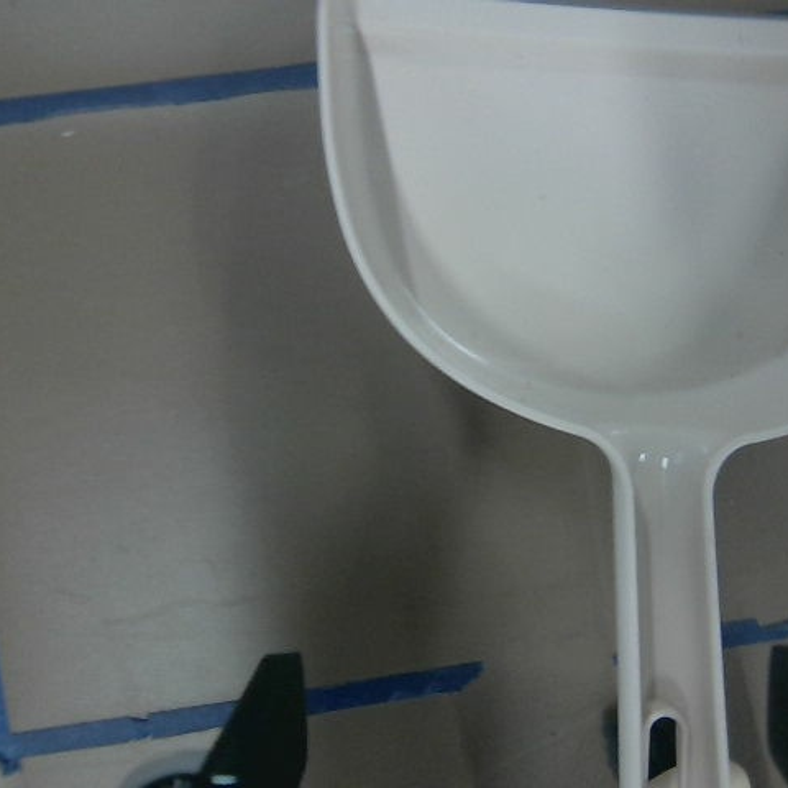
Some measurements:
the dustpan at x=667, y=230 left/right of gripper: right
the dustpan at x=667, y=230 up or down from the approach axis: up
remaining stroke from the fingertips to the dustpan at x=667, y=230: 16 cm
